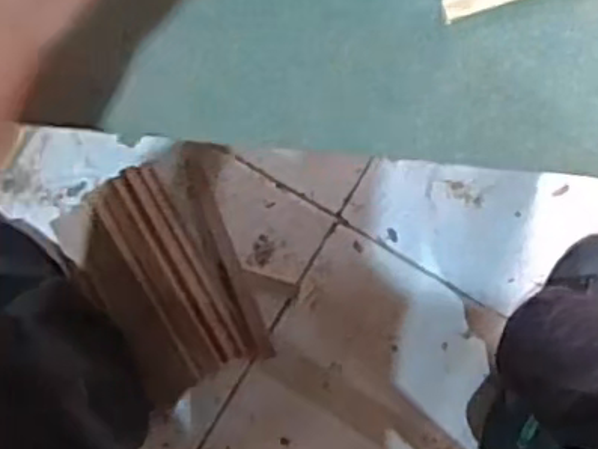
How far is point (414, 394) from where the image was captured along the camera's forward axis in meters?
0.866

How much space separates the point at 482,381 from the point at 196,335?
0.941 ft

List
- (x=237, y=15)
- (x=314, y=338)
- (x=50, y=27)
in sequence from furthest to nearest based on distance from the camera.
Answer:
(x=314, y=338), (x=237, y=15), (x=50, y=27)

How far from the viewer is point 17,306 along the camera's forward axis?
80.8 cm

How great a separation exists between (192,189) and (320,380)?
227 millimetres

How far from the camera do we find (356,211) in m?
0.857

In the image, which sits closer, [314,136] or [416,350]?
[314,136]

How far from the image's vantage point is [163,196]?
84.0 centimetres

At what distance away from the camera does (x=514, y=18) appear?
1.100 feet

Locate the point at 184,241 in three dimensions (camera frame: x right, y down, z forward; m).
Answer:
(-0.107, 0.015, 0.841)

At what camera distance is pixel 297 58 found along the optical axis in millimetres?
336

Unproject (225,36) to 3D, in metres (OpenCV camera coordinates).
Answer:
(-0.029, -0.075, 0.336)

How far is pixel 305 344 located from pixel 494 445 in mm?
215

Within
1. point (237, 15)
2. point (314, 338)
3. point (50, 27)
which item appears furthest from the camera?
point (314, 338)

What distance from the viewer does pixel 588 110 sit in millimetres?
333

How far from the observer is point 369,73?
0.335 meters

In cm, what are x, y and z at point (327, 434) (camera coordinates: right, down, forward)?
(3.2, 20.6, 86.4)

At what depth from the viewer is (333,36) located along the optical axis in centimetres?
33.5

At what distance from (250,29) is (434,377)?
23.49 inches

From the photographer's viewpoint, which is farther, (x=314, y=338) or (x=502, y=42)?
(x=314, y=338)

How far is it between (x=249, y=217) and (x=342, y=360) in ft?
0.558

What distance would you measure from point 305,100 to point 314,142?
0.057 ft
